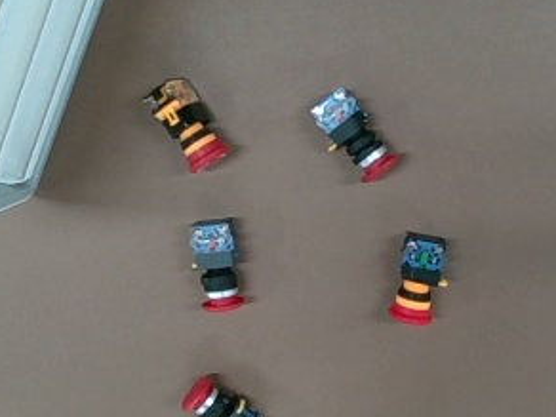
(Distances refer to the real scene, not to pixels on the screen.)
Point (130, 263) and point (345, 355) sit about 21.2 cm from each other.
In this image, the depth of point (99, 69) is roughly 64.4 cm.
The distance from the camera to point (408, 54) is 61.5 cm.
Point (345, 355) has a depth from the camera of 67.0 cm.
